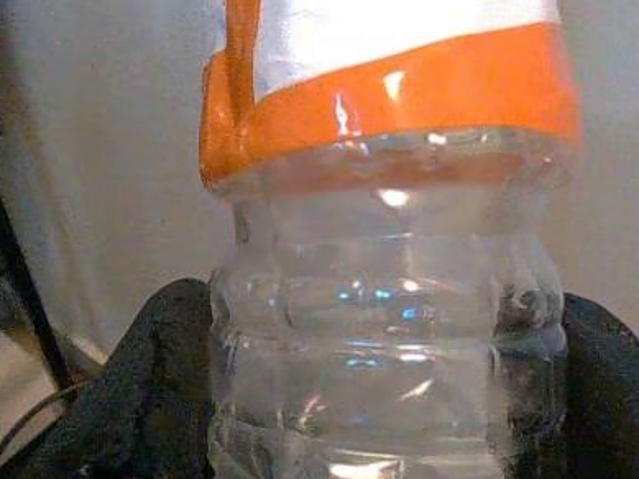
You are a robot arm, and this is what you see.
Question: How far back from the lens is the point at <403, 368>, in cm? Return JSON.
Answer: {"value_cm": 6.8}

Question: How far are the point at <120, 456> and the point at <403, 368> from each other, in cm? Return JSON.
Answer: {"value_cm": 2.9}

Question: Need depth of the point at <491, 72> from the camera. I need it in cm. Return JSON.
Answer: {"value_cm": 6.6}

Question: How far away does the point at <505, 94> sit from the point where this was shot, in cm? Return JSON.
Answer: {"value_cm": 6.6}

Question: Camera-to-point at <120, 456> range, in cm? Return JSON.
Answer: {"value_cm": 6.0}

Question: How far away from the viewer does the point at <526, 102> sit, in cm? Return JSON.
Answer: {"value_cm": 6.7}

